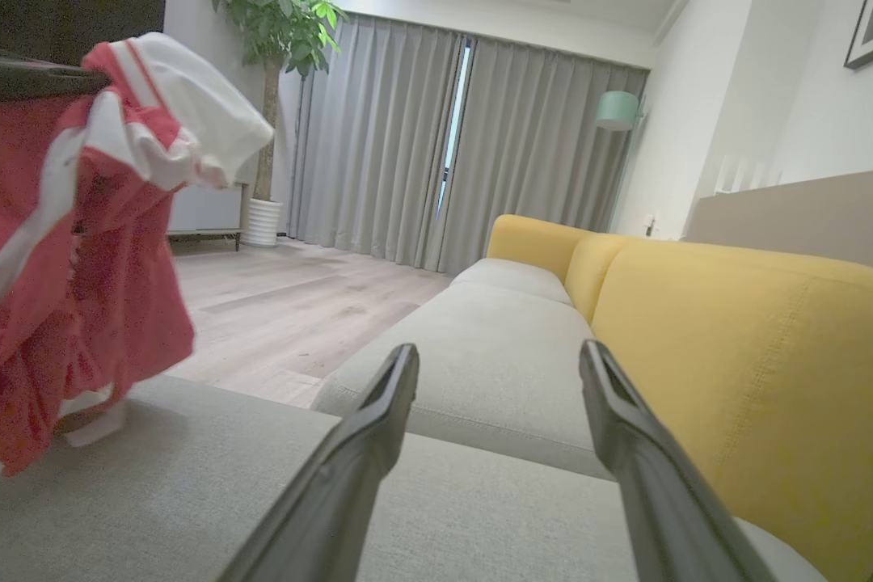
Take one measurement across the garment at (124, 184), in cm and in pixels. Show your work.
Real size ≈ 25.7 cm
Edge pixels: (124, 41), (124, 396)
Size in the image = 396 − 41 = 355 px
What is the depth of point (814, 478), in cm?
50.8
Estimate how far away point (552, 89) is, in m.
3.312
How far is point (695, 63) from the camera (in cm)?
204.0
